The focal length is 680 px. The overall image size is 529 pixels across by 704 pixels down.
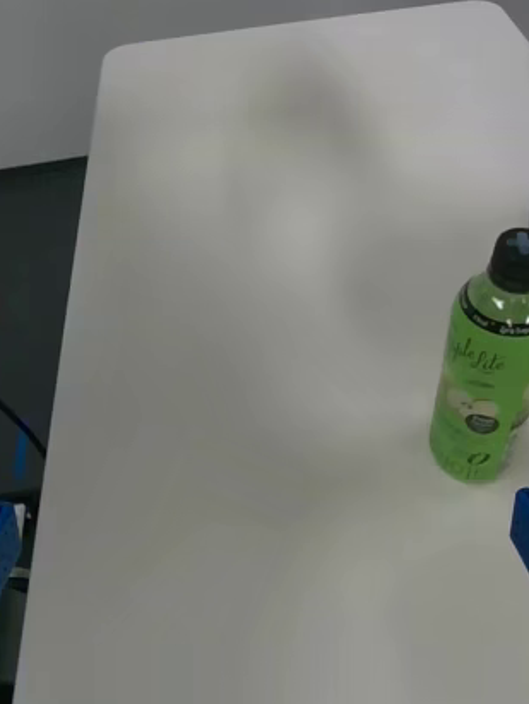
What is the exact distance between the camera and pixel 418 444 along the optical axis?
52.5cm

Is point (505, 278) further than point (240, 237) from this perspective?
No

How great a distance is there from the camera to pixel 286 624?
0.444 metres

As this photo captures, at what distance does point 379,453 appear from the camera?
522mm

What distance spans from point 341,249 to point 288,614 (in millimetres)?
361

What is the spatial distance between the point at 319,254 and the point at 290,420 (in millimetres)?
199

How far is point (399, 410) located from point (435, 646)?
18.1 centimetres

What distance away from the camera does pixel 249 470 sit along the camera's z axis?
0.519 metres

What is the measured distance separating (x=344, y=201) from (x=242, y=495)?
1.184 ft

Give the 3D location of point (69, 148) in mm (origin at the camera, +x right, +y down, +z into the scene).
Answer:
(-600, -628, 2043)

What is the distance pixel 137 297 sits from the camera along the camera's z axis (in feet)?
2.106

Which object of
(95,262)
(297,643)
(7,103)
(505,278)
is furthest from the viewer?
(7,103)

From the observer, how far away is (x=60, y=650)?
436 millimetres

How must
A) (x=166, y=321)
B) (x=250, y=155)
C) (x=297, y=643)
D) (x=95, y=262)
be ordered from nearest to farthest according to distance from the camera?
1. (x=297, y=643)
2. (x=166, y=321)
3. (x=95, y=262)
4. (x=250, y=155)

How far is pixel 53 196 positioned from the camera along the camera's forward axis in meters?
2.040

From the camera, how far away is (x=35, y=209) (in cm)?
200.4

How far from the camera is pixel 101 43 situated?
1.794 m

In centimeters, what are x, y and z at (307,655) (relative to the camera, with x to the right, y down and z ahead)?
(2.7, 19.1, 43.1)

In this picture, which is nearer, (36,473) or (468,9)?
(468,9)

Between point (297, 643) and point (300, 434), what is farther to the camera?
point (300, 434)

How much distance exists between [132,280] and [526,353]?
1.306 feet

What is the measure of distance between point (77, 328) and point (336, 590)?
32.7cm

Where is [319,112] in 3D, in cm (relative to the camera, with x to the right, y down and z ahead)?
(6.9, -30.4, 83.9)
